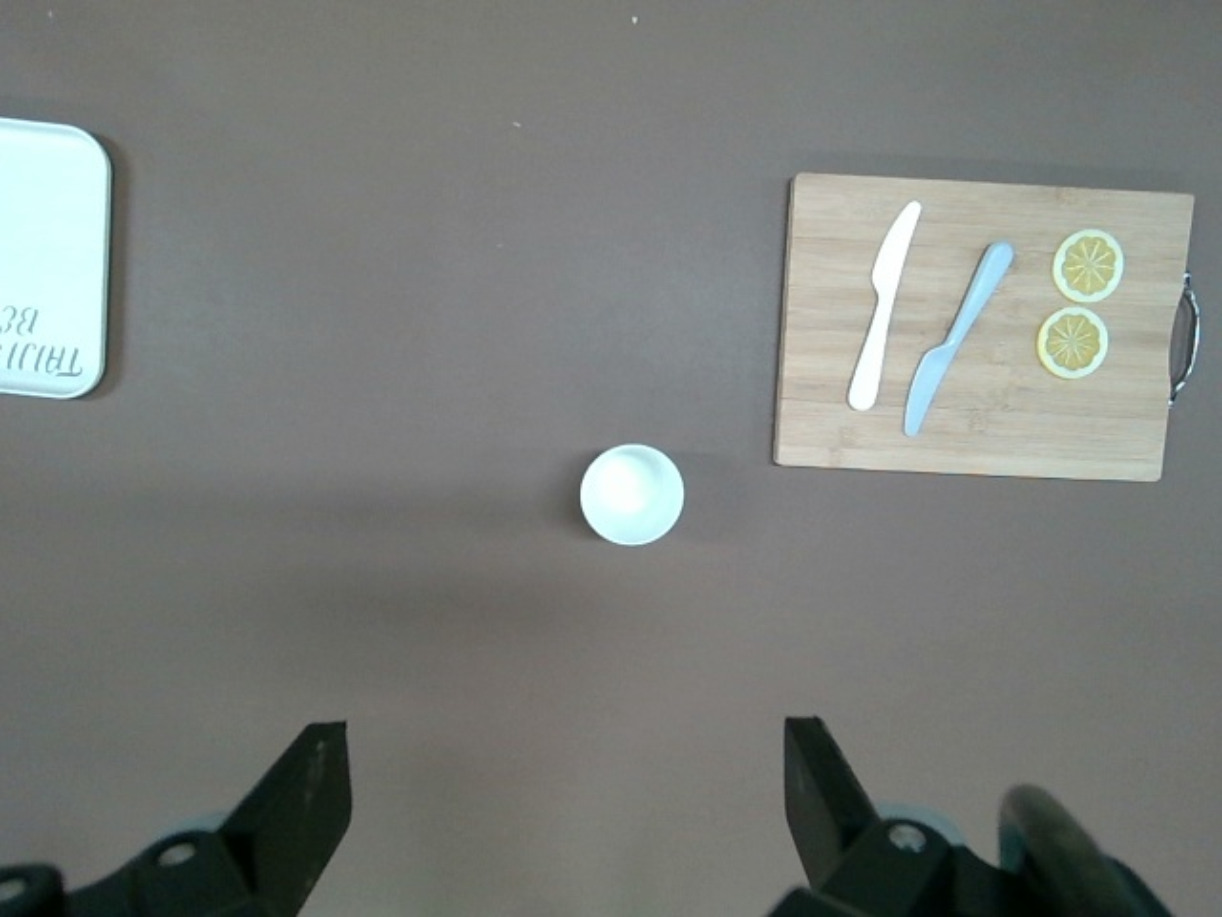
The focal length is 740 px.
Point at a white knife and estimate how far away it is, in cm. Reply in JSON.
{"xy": [995, 262], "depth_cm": 60.2}
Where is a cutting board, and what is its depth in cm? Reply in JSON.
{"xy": [1003, 415], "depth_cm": 61.8}
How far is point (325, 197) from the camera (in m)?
0.610
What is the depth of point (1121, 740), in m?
0.658
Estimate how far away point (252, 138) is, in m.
0.606
